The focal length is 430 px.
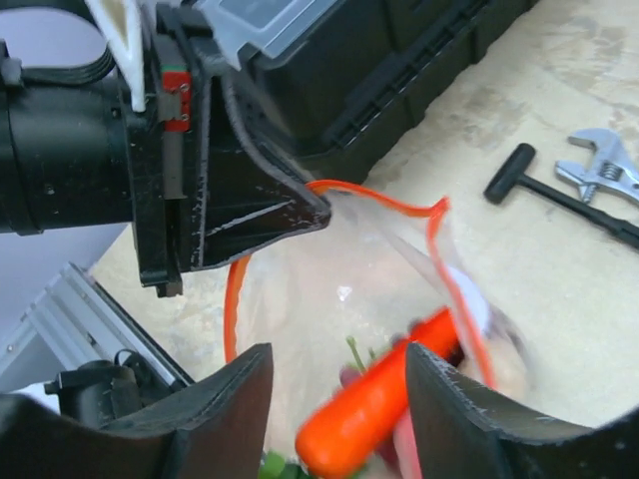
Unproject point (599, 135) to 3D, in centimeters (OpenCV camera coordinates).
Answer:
(29.4, -11.0, 43.7)

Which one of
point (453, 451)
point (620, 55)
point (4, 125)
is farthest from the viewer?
point (620, 55)

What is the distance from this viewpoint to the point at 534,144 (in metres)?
0.473

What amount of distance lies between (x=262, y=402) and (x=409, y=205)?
0.400 m

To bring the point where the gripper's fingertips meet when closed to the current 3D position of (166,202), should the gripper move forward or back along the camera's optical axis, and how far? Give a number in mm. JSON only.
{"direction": "forward", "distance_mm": 29}

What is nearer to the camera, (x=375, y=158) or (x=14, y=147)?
(x=14, y=147)

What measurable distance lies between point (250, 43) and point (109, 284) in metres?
0.397

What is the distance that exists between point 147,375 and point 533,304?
1.415 ft

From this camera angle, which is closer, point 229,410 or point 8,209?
point 229,410

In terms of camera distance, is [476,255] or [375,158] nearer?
[476,255]

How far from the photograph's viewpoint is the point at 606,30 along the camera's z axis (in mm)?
501

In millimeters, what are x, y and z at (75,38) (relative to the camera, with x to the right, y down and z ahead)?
(-279, -230, 511)

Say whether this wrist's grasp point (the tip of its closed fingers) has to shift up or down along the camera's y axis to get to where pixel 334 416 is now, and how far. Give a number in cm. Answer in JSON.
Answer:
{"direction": "down", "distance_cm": 7.8}

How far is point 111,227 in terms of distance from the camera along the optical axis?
2.153 ft

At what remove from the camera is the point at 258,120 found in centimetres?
46.1

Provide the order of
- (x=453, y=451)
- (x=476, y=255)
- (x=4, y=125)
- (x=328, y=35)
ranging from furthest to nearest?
(x=476, y=255)
(x=328, y=35)
(x=4, y=125)
(x=453, y=451)

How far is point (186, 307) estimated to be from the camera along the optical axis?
54.4 centimetres

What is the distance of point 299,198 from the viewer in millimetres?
220

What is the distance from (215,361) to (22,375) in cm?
29.2

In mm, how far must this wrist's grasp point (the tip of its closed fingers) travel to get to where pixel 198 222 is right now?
81

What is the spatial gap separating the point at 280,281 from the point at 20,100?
38.5 centimetres

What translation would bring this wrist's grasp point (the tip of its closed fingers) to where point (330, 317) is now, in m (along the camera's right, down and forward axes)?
(0.007, 0.048, 0.329)

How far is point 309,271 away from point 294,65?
0.233m

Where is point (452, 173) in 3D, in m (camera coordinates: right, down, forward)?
(0.154, -0.077, 0.494)

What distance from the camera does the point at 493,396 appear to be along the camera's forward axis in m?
0.087

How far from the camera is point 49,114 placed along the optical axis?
0.480ft

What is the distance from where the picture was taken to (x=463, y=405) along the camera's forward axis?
82mm
